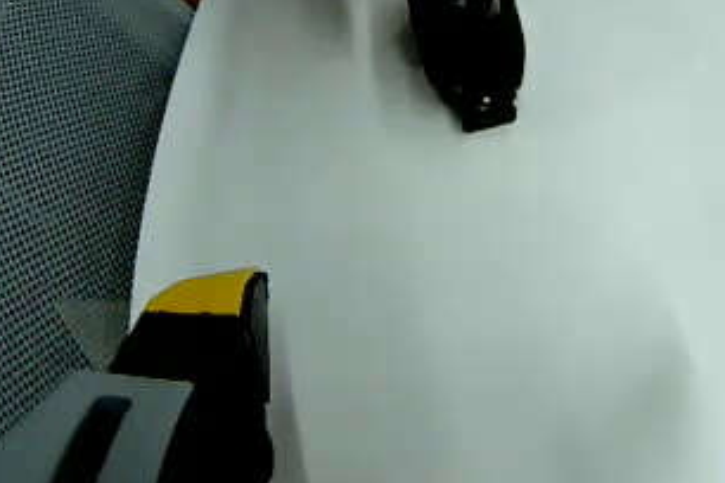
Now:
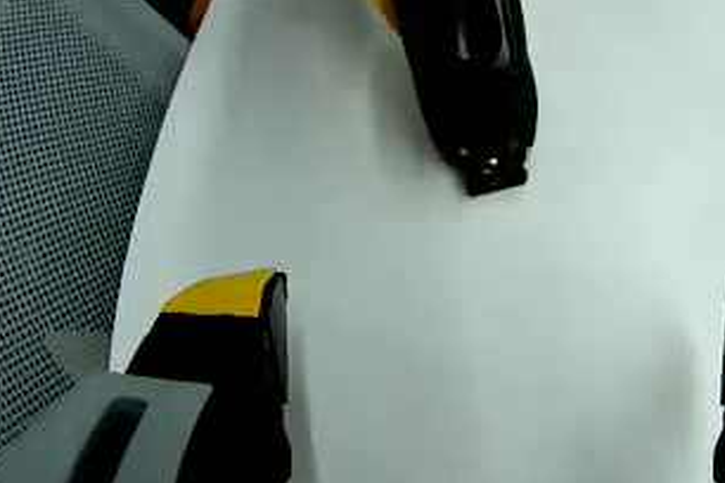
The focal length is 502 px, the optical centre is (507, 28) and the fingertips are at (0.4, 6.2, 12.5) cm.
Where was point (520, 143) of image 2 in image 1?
[510, 85]
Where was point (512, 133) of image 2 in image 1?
[504, 76]
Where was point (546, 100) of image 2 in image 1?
[533, 47]
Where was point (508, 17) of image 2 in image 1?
out of view
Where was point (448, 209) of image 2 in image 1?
[445, 148]
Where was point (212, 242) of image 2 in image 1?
[218, 204]
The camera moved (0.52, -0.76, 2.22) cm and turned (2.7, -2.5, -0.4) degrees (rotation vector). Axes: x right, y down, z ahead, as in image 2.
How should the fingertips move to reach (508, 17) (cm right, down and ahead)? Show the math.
In image 1: out of view, so can't triangulate
Estimated depth ≈ 17.4 cm
Right of the camera = (x - centre x) × depth / focal length = (508 - 507) × 17.4 / 502 = 0.0 cm
Down from the camera = (y - centre y) × depth / focal length = (17 - 28) × 17.4 / 502 = -0.4 cm
Offset = (right, down, depth) - fingertips = (0.0, -0.4, 17.4) - (0.4, 6.2, 12.5) = (-0.4, -6.6, 4.9) cm
Between the fingers? no
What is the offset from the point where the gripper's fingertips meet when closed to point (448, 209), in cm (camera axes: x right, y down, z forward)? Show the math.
In image 1: (445, 148)
Lens distortion: too large to triangulate
Estimated depth ≈ 18.0 cm
Right of the camera ≈ -2.2 cm
Down from the camera ≈ 6.8 cm
Offset = (right, down, depth) - fingertips = (-2.2, 6.8, 18.0) - (0.4, 6.2, 12.5) = (-2.6, 0.6, 5.5) cm
Between the fingers? no
